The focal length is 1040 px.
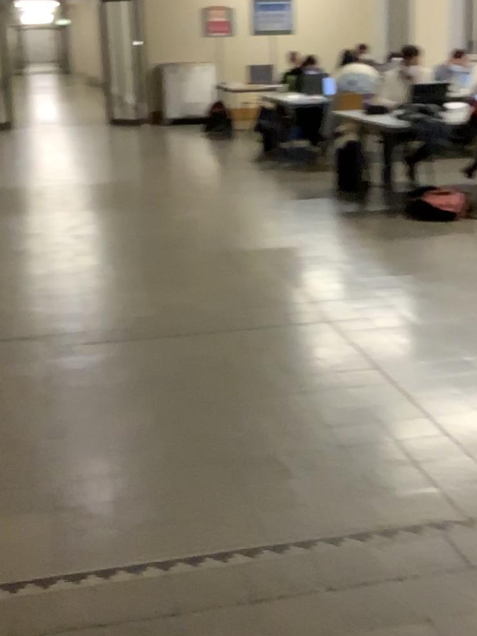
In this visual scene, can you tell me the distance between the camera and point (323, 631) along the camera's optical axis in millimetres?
2515

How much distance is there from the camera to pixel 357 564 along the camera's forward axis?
2.84 meters

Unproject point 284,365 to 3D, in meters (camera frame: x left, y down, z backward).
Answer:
(-0.20, 0.21, -4.51)

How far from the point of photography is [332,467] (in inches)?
136

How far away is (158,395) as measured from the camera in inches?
164

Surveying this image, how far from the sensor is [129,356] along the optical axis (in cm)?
467

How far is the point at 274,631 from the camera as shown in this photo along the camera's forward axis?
8.28ft

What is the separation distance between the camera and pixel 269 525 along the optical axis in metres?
3.08

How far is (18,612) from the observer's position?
2661 millimetres

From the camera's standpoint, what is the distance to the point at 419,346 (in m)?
4.71

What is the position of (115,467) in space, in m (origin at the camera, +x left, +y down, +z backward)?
(0.41, 0.50, -3.51)
